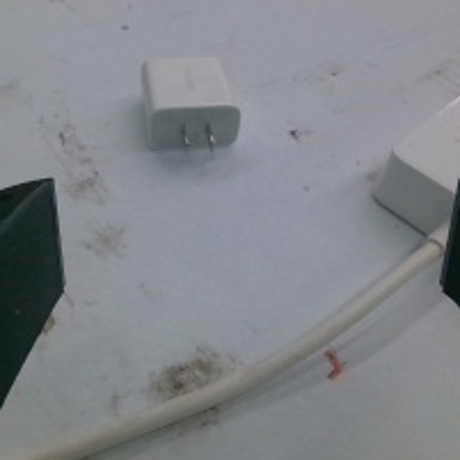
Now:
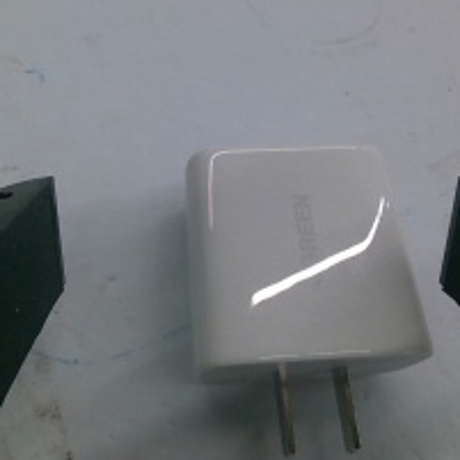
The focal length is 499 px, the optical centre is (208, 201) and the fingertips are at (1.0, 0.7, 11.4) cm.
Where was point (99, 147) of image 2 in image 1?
[99, 83]
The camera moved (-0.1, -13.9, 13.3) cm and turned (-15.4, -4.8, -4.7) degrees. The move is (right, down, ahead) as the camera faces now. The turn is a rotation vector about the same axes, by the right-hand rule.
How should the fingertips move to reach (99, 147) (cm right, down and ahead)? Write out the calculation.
Match in image 1: (99, 83)
Lens distortion: small
Without the rotation = (99, 83) rotated by (15.4, 4.8, 4.7) degrees = (150, -77)
Parallax in y = -77 - 147 = -224 px
Pixels from centre = -77 - 201 = -278 px
Depth = (focal length * move down - pixels from centre * move ahead) / parallax = (499 * (-13.9) - (-278) * 13.3) / (-224) = (-6936.1 - (-3697.4)) / (-224) = -3238.7 / (-224) = 14.5 cm
Right of the camera = (x - centre x) * depth / focal length = (99 - 208) * 14.5 / 499 = -3.2 cm
Down from the camera = (y - centre y) * depth / focal length = (147 - 201) * 14.5 / 499 = -1.6 cm
From the fingertips = (right, down, depth) - fingertips = (-3.2, -1.6, 14.5) - (1.0, 0.7, 11.4) = (-4.2, -2.3, 3.1) cm
If I closed now, would that point be between the fingertips? no
